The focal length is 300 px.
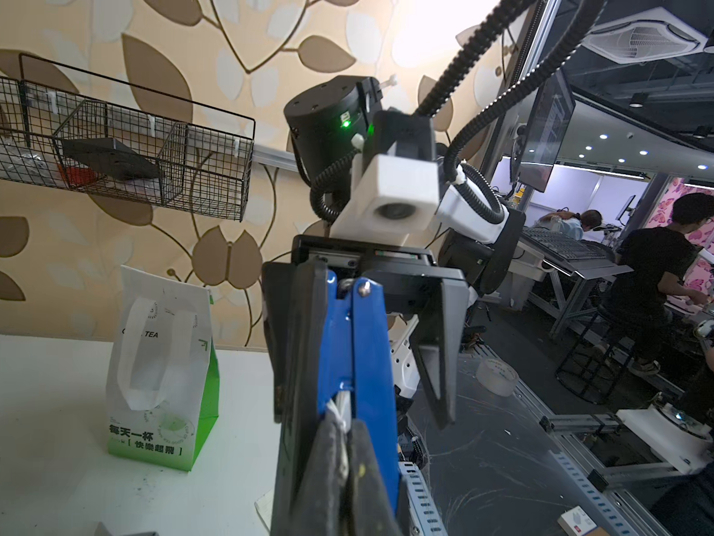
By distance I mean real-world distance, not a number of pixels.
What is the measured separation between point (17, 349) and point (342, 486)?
76.2 centimetres

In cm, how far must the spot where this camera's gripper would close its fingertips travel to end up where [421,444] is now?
56.7

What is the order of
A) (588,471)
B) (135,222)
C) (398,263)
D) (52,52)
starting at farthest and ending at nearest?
(588,471) > (135,222) > (52,52) > (398,263)

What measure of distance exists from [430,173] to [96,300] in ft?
2.55

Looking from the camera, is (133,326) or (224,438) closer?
(133,326)

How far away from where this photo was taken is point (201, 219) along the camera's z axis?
0.62m

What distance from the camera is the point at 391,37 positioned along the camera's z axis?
58.3cm

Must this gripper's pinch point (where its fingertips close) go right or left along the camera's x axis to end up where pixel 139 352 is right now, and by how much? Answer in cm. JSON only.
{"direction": "left", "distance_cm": 27.8}

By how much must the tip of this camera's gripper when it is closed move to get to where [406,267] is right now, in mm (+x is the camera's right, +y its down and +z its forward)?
(40, -51, 122)

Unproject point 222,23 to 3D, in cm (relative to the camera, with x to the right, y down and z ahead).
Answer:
(-23.4, -39.6, 50.5)

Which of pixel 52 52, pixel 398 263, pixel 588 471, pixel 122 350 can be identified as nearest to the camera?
pixel 398 263

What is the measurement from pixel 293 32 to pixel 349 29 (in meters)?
0.10

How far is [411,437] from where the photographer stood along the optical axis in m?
0.59

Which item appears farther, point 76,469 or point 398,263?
point 76,469

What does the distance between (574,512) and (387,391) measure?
26.73 inches

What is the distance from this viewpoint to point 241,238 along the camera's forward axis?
2.164ft

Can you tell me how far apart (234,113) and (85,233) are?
0.38 m

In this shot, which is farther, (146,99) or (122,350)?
(146,99)

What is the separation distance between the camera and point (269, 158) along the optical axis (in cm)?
58.5

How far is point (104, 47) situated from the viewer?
47.4cm

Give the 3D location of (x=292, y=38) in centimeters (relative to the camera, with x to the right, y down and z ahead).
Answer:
(-11.8, -39.3, 54.1)

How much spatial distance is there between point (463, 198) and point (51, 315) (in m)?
0.84

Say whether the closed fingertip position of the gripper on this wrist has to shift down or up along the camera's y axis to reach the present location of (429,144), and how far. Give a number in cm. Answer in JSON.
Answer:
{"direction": "up", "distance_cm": 10.8}

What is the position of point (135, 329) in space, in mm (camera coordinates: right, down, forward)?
(-285, 75, 371)

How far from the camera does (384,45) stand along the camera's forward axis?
58.6 cm

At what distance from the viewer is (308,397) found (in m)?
0.08

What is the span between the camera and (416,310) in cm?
24.9
